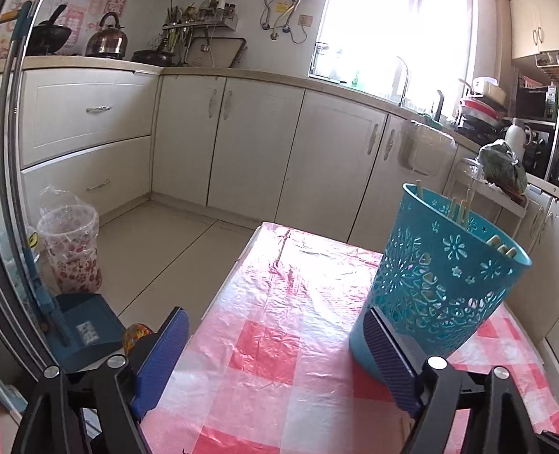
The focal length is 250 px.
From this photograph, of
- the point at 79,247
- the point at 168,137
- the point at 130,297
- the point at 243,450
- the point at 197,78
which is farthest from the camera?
the point at 168,137

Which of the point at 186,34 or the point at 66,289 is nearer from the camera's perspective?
the point at 66,289

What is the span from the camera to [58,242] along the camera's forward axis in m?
0.509

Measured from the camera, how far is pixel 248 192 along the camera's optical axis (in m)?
1.233

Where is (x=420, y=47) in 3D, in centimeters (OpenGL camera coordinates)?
(97.9, 126.5, -122.8)

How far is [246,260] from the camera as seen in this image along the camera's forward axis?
309 millimetres

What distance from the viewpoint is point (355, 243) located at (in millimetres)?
1223

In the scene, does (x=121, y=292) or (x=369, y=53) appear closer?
(x=121, y=292)

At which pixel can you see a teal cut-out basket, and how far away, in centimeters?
(437, 288), 14.2 centimeters

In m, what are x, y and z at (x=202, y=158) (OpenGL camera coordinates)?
(-0.382, 0.349, -1.200)

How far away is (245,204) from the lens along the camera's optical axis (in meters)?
1.261

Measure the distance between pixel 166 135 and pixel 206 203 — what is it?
431mm

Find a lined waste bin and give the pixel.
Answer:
(71, 242)

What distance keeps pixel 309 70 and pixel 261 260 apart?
154.8 centimetres

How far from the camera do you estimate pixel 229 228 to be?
4.232 ft

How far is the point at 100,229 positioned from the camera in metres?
1.011

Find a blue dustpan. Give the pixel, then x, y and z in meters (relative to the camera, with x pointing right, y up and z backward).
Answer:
(79, 333), at (-0.578, -0.297, -0.513)

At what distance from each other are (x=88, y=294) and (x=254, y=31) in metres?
1.751

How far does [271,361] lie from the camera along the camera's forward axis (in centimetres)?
19.3

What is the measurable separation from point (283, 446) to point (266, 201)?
3.755ft
